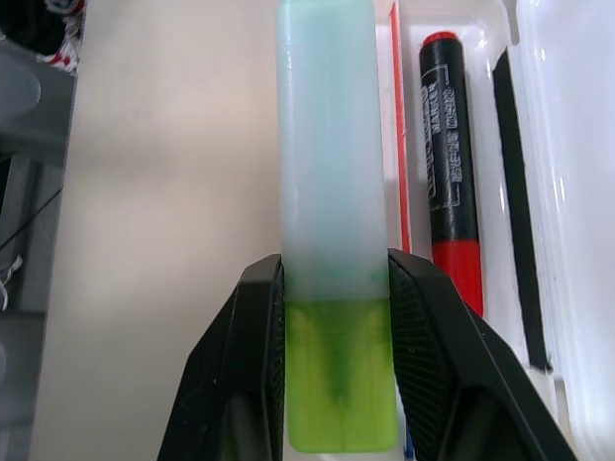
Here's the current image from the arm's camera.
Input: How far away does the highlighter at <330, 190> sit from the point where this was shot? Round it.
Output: Around 3 in.
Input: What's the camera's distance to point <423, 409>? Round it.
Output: Approximately 3 in.
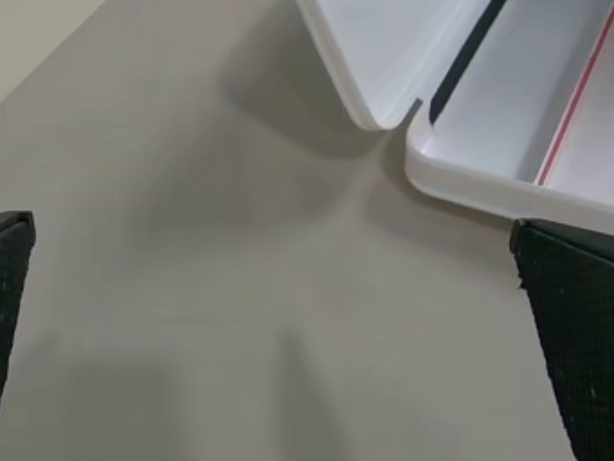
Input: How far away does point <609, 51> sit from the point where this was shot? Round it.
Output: Around 12 in.
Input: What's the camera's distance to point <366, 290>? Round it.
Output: Approximately 9 in.
